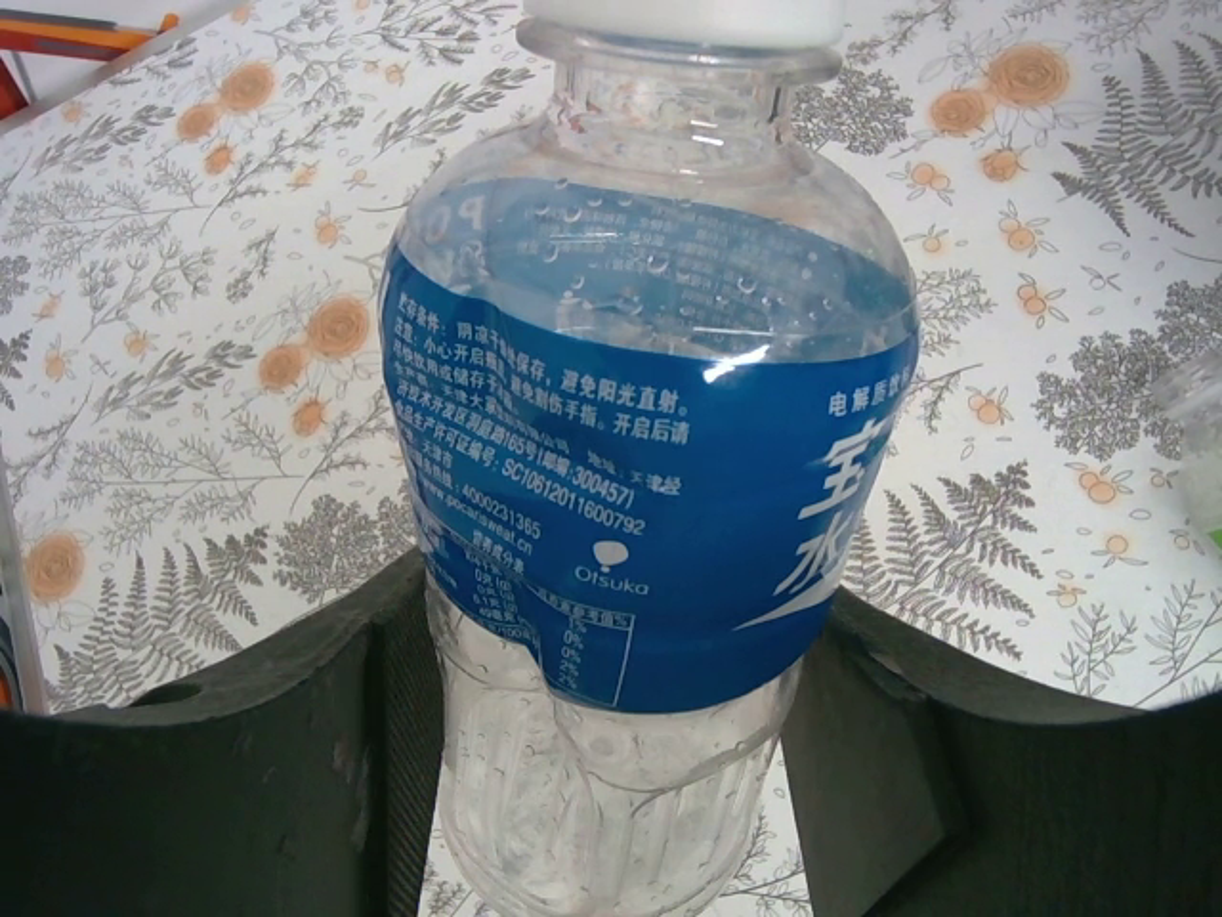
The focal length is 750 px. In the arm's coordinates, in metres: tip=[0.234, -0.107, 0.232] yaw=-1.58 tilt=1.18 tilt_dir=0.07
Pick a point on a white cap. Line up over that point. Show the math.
White cap: at (707, 29)
Going straight down, the gripper lands at: (610, 554)
Gap right in the image: about 0.026 m
Gap up in the image: about 0.040 m
Image right, in the arm's axes = (cos(yaw), sin(yaw)) = (cos(-1.58), sin(-1.58)) = (-0.009, -1.000)
Image up, in the arm's axes = (-sin(yaw), cos(yaw)) = (1.000, -0.009)
Move = gap right * image right + gap up * image up = 0.026 * (-0.009, -1.000) + 0.040 * (1.000, -0.009) = (0.040, -0.026) m
Target = tip + move = (0.234, -0.107) + (0.040, -0.026) = (0.274, -0.133) m
Length of the move = sqrt(0.040^2 + (-0.026)^2) = 0.048 m
Lined up already (within 0.02 m)? 0.048 >= 0.02, so no
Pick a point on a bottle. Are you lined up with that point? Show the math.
Bottle: at (652, 316)
Going straight down, the gripper lands at: (610, 554)
Gap right in the image: about 0.019 m
Gap up in the image: about 0.009 m
Image right, in the arm's axes = (cos(yaw), sin(yaw)) = (cos(-1.58), sin(-1.58)) = (-0.009, -1.000)
Image up, in the arm's axes = (-sin(yaw), cos(yaw)) = (1.000, -0.009)
Move = gap right * image right + gap up * image up = 0.019 * (-0.009, -1.000) + 0.009 * (1.000, -0.009) = (0.009, -0.019) m
Target = tip + move = (0.234, -0.107) + (0.009, -0.019) = (0.243, -0.126) m
Length of the move = sqrt(0.009^2 + (-0.019)^2) = 0.021 m
Lined up (within 0.02 m)? 0.021 >= 0.02, so no
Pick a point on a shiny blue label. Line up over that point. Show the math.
Shiny blue label: at (642, 514)
Going straight down, the gripper lands at: (610, 554)
Gap right in the image: about 0.017 m
Gap up in the image: about -0.009 m (measured parallel to the ground, though from here the point appears above the landing spot)
Image right, in the arm's axes = (cos(yaw), sin(yaw)) = (cos(-1.58), sin(-1.58)) = (-0.009, -1.000)
Image up, in the arm's axes = (-sin(yaw), cos(yaw)) = (1.000, -0.009)
Move = gap right * image right + gap up * image up = 0.017 * (-0.009, -1.000) + (-0.009) * (1.000, -0.009) = (-0.009, -0.017) m
Target = tip + move = (0.234, -0.107) + (-0.009, -0.017) = (0.225, -0.124) m
Length of the move = sqrt((-0.009)^2 + (-0.017)^2) = 0.019 m
Lined up already (within 0.02 m)? 0.019 < 0.02, so yes
